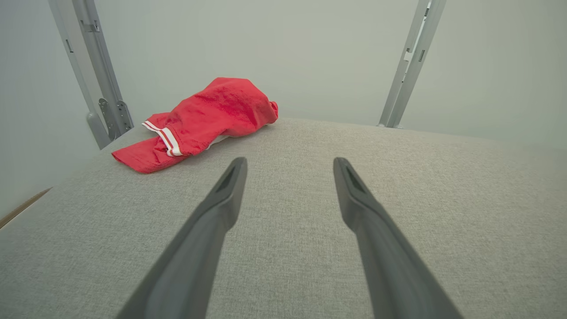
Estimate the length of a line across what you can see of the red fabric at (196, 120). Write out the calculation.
Actual size ≈ 23.9 cm
Edge pixels: (113, 154), (263, 93)
Apparent size = sqrt((263 - 113)^2 + (154 - 93)^2) = 162 px
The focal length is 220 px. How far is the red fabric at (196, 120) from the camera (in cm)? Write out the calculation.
Depth = focal length * actual size / apparent size = 220 * 23.9 / 162 = 32.5 cm
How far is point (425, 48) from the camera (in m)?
0.65
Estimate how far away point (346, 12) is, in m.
0.61
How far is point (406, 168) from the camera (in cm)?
32.8
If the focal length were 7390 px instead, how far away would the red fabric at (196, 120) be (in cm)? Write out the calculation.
Depth = focal length * actual size / apparent size = 7390 * 23.9 / 162 = 1090.3 cm
